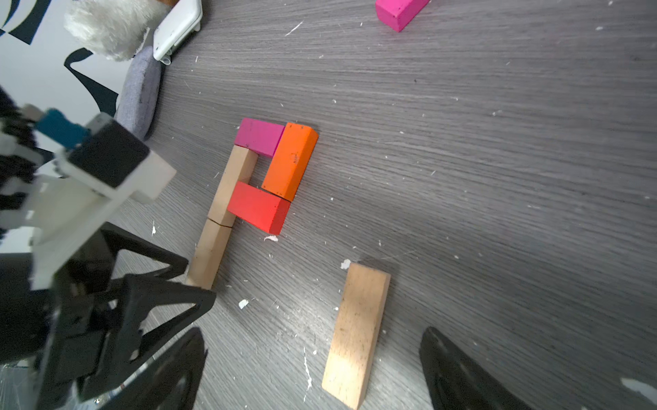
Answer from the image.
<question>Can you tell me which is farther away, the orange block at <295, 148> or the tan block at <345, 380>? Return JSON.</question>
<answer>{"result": "orange block"}</answer>
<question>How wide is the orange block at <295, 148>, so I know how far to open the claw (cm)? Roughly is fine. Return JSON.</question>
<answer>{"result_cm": 3}</answer>
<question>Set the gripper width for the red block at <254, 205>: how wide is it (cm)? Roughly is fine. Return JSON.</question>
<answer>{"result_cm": 3}</answer>
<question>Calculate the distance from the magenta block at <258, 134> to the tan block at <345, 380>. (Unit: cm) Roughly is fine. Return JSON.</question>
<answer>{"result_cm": 20}</answer>
